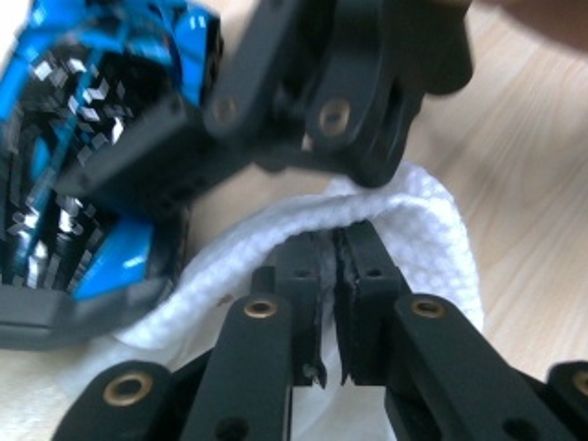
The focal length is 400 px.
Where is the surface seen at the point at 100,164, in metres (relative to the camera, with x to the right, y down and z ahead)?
(-0.041, -0.012, 0.082)

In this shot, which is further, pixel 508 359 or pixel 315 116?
pixel 508 359

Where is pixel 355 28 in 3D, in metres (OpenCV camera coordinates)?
(0.010, -0.031, 0.064)

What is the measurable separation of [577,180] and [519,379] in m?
0.177

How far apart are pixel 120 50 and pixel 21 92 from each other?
31 mm

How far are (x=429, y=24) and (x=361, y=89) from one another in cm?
2.6

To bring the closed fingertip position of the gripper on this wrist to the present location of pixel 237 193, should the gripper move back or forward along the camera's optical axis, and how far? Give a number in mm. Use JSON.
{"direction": "forward", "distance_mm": 33}

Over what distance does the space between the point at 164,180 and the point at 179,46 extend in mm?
82

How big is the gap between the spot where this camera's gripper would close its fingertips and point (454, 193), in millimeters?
84

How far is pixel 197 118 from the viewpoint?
77mm

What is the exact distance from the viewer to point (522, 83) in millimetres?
215

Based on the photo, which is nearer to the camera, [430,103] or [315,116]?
[315,116]

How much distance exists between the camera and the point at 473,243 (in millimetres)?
160

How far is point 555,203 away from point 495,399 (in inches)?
6.41

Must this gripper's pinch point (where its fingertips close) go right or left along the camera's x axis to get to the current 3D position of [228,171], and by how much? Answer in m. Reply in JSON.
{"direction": "left", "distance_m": 0.021}

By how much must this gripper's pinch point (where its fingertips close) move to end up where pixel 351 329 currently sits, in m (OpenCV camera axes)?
(0.004, 0.012, -0.042)

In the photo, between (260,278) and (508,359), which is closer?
(260,278)

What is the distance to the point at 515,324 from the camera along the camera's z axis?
0.148 meters

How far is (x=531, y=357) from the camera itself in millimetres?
143

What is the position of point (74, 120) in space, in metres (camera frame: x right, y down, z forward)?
(-0.060, -0.027, 0.107)

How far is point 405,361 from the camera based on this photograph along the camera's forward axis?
0.062 m

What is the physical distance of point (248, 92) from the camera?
71 millimetres

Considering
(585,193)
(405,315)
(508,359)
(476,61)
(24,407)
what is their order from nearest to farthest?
1. (405,315)
2. (24,407)
3. (508,359)
4. (585,193)
5. (476,61)

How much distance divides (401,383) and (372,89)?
4.8cm

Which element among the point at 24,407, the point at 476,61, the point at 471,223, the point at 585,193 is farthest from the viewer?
the point at 476,61

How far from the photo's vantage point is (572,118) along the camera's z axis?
21.0 centimetres

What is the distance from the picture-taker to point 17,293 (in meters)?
0.088
